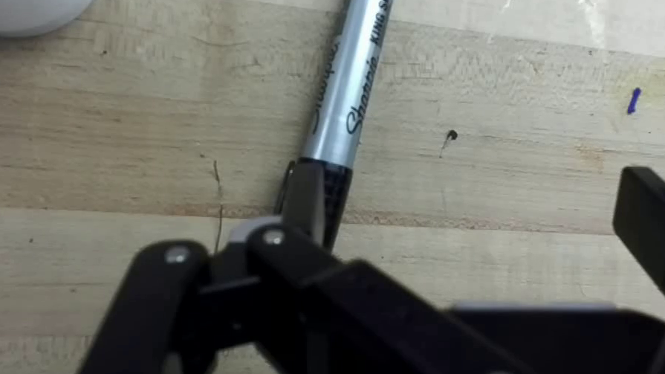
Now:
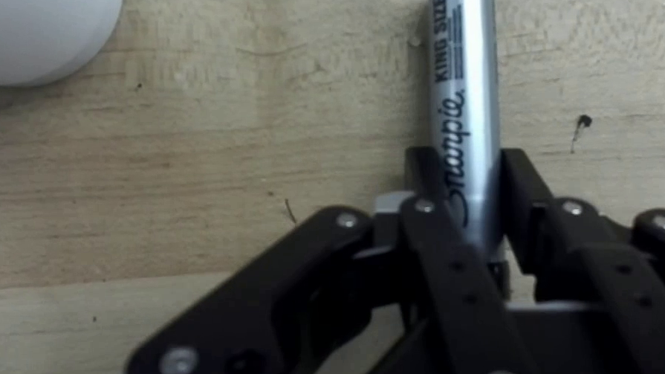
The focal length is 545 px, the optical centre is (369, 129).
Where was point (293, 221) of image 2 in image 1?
[217, 180]
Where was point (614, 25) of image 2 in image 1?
[482, 68]
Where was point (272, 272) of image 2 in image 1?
on the gripper
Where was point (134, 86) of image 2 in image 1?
[100, 52]
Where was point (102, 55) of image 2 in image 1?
[76, 22]
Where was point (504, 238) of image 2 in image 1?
moved
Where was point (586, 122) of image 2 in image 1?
[453, 136]
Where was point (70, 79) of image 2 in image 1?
[44, 37]
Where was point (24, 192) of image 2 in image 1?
out of view
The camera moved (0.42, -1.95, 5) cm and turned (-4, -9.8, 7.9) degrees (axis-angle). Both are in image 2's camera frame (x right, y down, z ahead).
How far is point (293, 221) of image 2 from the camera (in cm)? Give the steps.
Match in image 1: (217, 180)
Lens distortion: small
Without the rotation = (217, 180) rotated by (4, 9.8, -7.9) degrees = (320, 154)
Parallax in y = 154 − 221 = -67 px
Pixels from centre = 154 − 129 = 25 px
Depth = (focal length × move down − pixels from centre × move ahead) / parallax = (545 × (-1.95) − 25 × 5) / (-67) = (-1062.75 − 125) / (-67) = -1187.75 / (-67) = 17.7 cm
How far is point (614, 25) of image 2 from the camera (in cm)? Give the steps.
Match in image 1: (482, 68)
Lens distortion: small
Without the rotation = (482, 68) rotated by (4, 9.8, -7.9) degrees = (572, 2)
Parallax in x = 572 − 614 = -42 px
Pixels from centre = 572 − 369 = 203 px
Depth = (focal length × move right − pixels from centre × move ahead) / parallax = (545 × 0.42 − 203 × 5) / (-42) = (228.9 − 1015) / (-42) = -786.1 / (-42) = 18.7 cm
